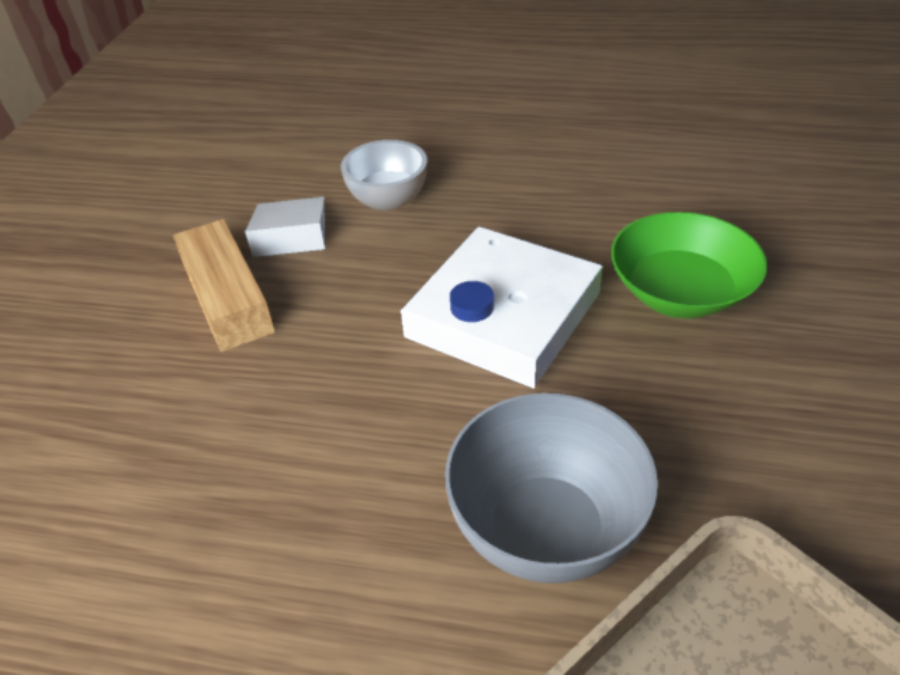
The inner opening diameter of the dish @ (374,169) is 0.05 metres.
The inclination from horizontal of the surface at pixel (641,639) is 0°.
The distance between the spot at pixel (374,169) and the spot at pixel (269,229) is 0.10 metres.
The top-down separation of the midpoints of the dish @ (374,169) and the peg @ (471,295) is 0.15 metres.
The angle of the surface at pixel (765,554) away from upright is 0°.
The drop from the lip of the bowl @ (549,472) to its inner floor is 0.04 metres.
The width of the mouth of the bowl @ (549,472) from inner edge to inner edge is 0.08 metres.
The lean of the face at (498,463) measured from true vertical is 36°.
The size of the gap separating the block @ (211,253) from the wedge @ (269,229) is 0.01 metres.
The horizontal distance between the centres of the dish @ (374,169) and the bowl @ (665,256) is 0.20 metres.
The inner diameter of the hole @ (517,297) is 0.01 metres.
